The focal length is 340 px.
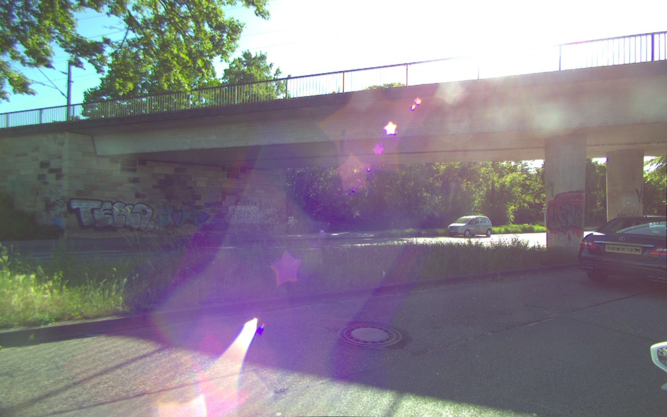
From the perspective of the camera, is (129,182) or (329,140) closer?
(329,140)

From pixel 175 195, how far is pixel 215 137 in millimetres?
6553

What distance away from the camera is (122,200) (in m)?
19.8

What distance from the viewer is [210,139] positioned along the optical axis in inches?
660

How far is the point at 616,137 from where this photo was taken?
46.8 ft

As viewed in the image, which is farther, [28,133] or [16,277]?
[28,133]

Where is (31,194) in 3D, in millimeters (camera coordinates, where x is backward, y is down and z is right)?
(-19257, -902, -17173)

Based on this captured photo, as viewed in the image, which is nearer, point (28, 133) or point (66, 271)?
point (66, 271)

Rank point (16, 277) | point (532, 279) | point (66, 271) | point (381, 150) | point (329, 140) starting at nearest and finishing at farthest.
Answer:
1. point (16, 277)
2. point (66, 271)
3. point (532, 279)
4. point (329, 140)
5. point (381, 150)

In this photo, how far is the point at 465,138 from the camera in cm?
1457

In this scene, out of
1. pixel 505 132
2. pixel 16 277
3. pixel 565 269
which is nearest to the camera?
pixel 16 277

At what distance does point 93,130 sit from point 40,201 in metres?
4.87

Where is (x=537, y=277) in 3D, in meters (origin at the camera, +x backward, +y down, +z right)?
(-7.68, 1.44, 4.53)

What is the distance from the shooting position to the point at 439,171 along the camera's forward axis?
36.9 meters

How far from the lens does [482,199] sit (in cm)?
4575

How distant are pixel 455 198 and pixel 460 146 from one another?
22.6 m

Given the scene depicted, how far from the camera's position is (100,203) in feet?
63.2

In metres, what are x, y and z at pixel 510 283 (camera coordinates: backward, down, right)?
(-7.15, 1.44, 3.65)

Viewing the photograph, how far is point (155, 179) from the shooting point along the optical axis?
20.6 metres

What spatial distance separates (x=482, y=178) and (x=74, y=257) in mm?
40954

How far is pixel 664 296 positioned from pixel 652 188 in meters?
69.3

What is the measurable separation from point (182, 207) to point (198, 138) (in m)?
6.12

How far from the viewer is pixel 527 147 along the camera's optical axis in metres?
16.6
